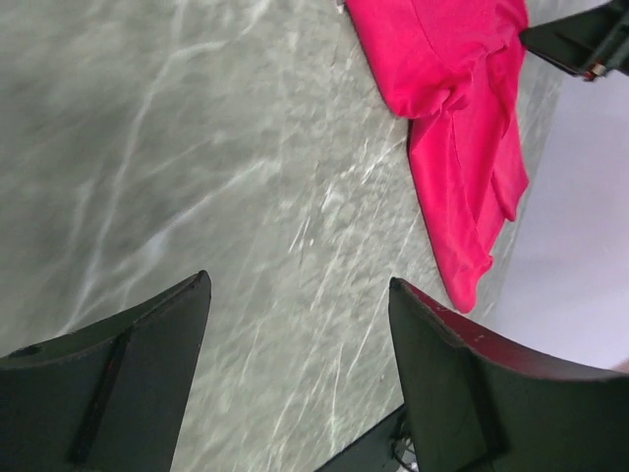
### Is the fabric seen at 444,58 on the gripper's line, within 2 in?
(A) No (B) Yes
(A) No

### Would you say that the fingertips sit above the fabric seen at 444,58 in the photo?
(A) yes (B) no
(B) no

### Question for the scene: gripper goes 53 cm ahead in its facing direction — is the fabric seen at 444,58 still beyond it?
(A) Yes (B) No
(B) No

